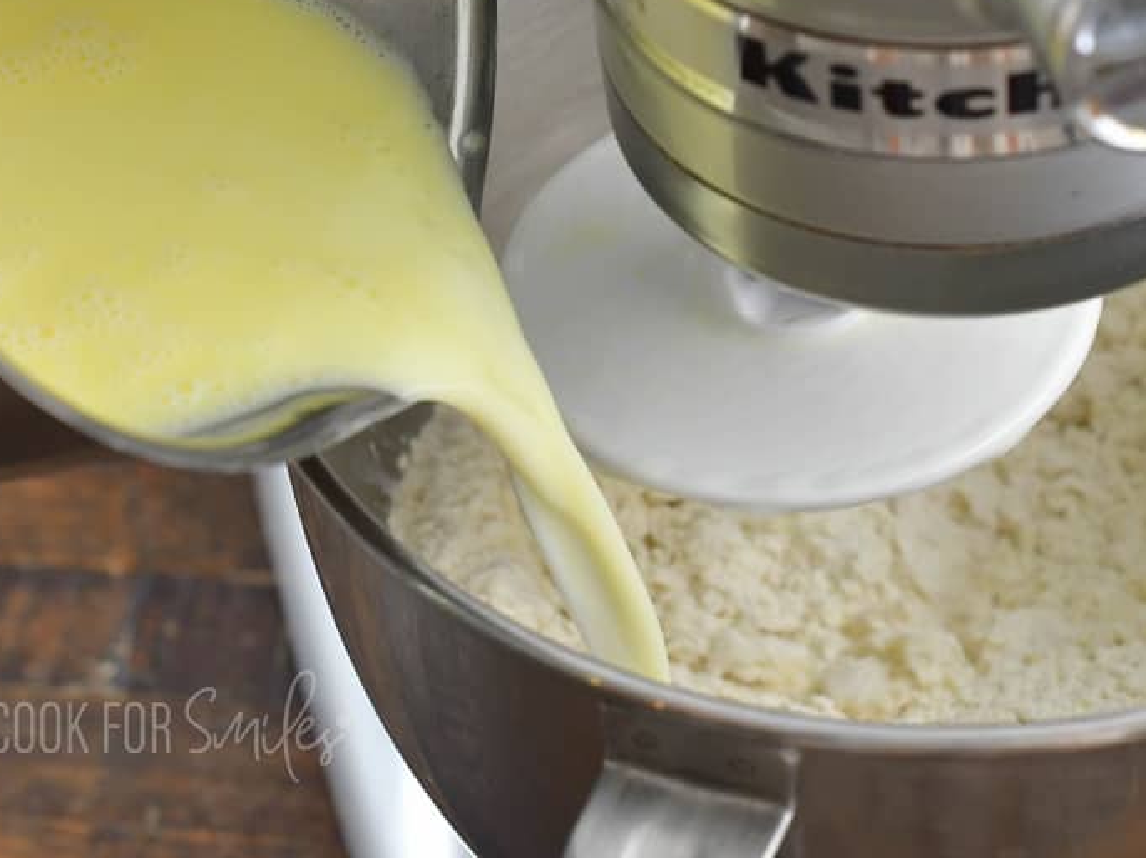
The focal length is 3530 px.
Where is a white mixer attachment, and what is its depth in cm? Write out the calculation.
Location: (758, 363)
Edge pixels: (514, 295), (1023, 432)
Size in pixels = √((1023 − 514)² + (432 − 295)²) = 527 px
Physical size ≈ 9.6 cm
Distance from the camera = focal length × physical size ÷ size in pixels = 3530 × 9.6 ÷ 527 = 64.3 cm
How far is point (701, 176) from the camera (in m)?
0.55
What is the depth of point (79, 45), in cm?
63.4
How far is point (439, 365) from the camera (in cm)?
59.9
